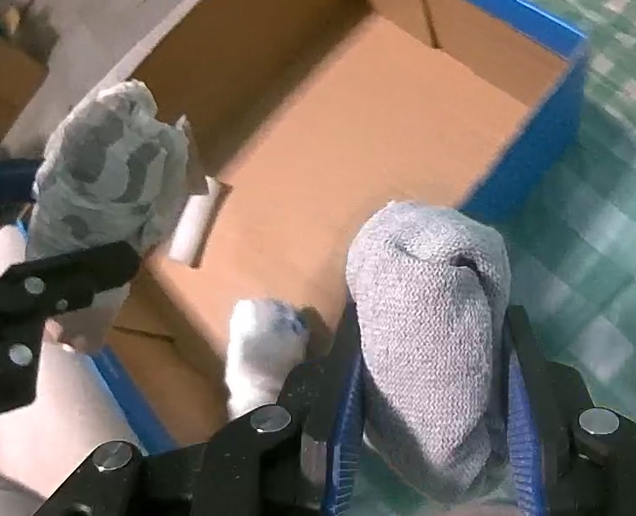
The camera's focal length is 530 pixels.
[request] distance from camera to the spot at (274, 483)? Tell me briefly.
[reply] Seen from the camera, the spot at (274, 483) lies at a depth of 7.7 centimeters.
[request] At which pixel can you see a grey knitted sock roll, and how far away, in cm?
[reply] (431, 320), 9.6 centimeters
